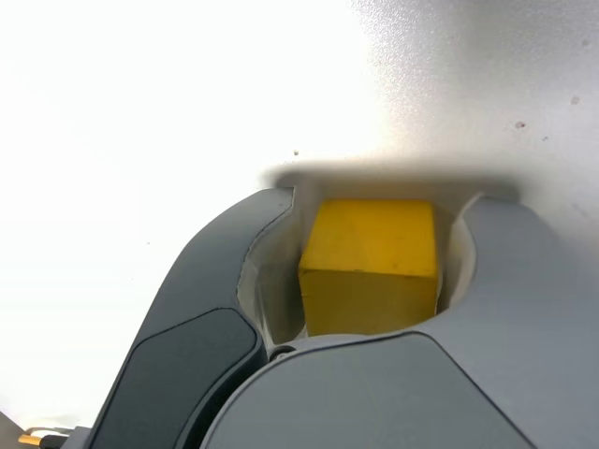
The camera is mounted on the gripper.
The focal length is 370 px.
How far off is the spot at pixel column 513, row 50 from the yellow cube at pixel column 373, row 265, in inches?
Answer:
2.8 in
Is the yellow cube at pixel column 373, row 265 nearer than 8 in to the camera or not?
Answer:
yes
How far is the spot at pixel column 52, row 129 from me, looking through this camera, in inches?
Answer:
6.0 in
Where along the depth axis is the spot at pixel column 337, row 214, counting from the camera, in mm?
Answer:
128 mm
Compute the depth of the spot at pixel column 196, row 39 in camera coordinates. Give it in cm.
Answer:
11.7 cm
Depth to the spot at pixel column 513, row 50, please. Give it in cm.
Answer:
9.9 cm
